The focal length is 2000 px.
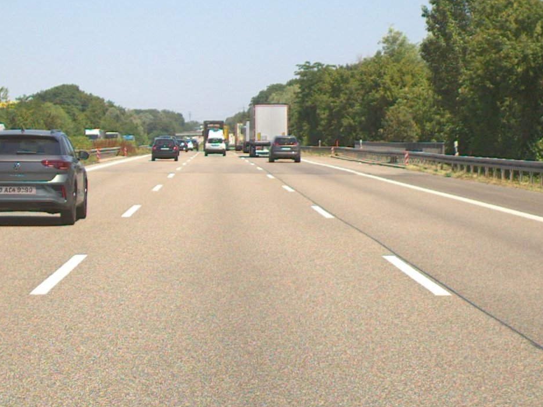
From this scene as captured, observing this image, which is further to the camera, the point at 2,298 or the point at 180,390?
the point at 2,298

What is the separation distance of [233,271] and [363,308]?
14.4 feet

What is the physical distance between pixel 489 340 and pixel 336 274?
6601 millimetres

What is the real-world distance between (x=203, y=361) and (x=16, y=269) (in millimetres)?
8649

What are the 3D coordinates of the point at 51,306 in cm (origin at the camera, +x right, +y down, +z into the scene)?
(-189, 88, 1715)

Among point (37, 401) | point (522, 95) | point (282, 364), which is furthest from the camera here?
point (522, 95)

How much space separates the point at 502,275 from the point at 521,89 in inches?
2201

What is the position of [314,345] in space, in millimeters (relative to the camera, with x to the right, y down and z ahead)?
(303, 1006, 14245)

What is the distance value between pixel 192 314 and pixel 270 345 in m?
2.54

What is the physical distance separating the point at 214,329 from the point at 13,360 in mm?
2543

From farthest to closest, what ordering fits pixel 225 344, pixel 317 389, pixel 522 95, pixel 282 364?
pixel 522 95, pixel 225 344, pixel 282 364, pixel 317 389

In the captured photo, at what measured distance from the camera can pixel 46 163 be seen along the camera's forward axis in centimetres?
3002

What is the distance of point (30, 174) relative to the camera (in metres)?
29.9

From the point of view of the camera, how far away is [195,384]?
39.2ft

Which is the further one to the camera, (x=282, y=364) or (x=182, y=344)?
(x=182, y=344)

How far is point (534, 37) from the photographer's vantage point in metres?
75.5

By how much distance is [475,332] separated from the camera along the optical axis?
15.3 m

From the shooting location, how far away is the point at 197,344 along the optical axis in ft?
46.5

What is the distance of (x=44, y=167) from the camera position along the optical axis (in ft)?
98.2

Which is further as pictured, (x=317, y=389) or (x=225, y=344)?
(x=225, y=344)

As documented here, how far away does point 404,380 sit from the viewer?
1223 cm

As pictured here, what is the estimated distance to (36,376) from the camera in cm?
1238

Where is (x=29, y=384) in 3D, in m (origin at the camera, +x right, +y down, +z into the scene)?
(-1.45, 1.07, 11.94)
